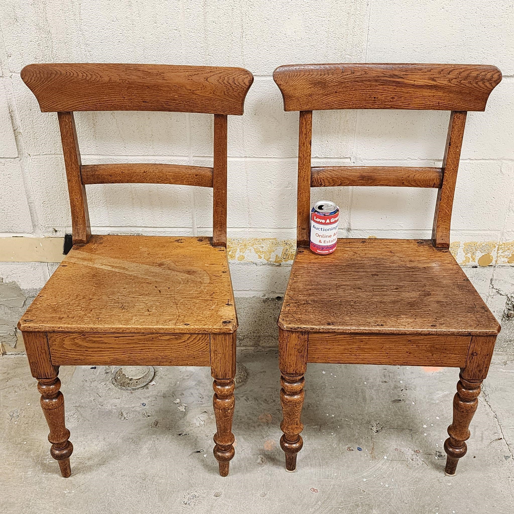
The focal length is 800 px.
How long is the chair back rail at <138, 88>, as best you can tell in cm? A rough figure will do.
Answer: 47
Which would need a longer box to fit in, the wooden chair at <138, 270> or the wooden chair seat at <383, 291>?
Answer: wooden chair
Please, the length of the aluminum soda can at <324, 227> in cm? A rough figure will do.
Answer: 12
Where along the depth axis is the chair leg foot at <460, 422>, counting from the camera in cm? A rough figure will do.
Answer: 166
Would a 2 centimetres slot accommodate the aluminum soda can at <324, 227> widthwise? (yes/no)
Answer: no
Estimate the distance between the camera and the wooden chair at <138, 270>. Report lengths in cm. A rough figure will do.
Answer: 170
